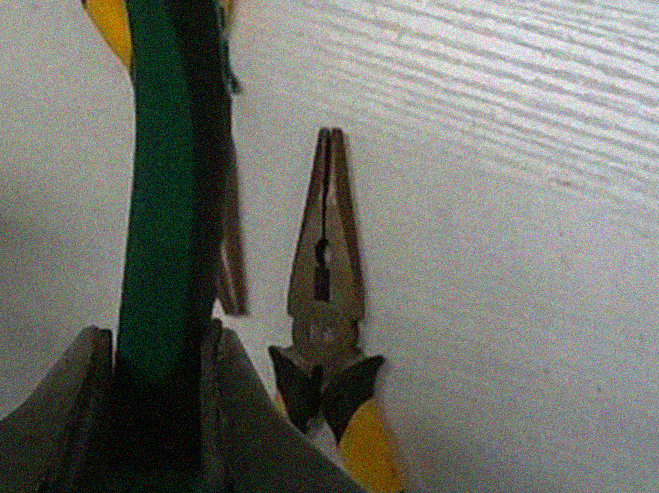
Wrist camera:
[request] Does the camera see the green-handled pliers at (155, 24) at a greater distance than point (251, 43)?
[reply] no
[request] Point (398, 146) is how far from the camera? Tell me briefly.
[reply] That's 27.2 cm.
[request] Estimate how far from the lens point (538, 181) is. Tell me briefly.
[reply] About 26.3 cm from the camera.
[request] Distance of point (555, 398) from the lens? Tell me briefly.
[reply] Depth: 26.2 cm.
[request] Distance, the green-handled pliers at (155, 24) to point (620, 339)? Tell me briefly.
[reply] About 17.9 cm, straight-line.
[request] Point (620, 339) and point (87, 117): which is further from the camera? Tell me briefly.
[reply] Point (87, 117) is the farther one.
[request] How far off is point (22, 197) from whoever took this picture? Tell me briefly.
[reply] 30.5 cm.
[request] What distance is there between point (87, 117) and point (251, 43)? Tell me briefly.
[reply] Somewhere around 6.1 cm.
